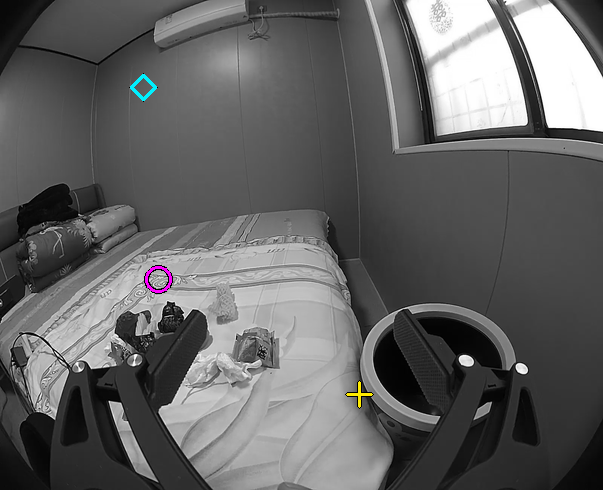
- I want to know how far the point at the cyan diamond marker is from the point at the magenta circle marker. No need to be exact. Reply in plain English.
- Straight line: 2.03 m.
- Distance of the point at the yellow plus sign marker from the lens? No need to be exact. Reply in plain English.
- The depth is 0.29 m.
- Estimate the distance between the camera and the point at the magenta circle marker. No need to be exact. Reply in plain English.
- Roughly 0.74 m.
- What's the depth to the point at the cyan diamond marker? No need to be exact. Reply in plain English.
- It's roughly 1.44 m from the lens.
